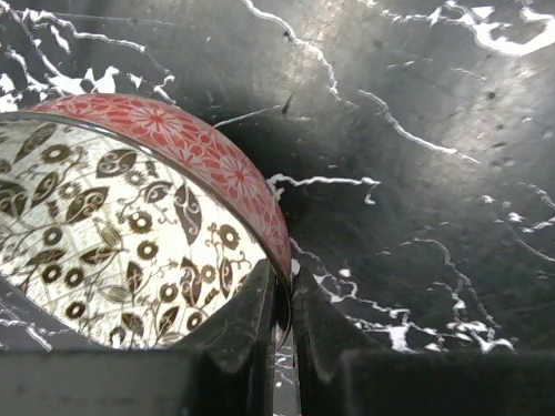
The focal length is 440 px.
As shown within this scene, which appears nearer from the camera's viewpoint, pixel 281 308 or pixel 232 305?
pixel 232 305

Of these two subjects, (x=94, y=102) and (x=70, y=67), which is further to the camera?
(x=70, y=67)

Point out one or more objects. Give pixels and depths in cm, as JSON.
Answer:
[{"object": "red bowl", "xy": [200, 151], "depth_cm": 12.0}]

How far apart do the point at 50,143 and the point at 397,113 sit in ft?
0.41

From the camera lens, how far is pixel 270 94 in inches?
6.92

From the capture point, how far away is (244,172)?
129 mm

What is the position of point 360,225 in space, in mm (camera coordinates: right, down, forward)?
(35, 8, 185)

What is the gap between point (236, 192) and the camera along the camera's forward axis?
4.69 inches

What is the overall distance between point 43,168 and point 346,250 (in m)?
0.12

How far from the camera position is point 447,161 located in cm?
16.9

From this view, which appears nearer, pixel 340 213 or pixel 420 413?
pixel 420 413

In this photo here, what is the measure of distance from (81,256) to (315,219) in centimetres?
9.7

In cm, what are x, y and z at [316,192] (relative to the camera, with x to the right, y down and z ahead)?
(1.7, -0.7, 18.4)

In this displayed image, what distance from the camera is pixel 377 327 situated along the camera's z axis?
19.8 cm

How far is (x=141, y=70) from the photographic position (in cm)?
18.4

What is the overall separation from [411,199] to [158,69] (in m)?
0.12

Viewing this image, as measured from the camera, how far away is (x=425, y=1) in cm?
15.4

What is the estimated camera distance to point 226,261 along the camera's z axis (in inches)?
6.98
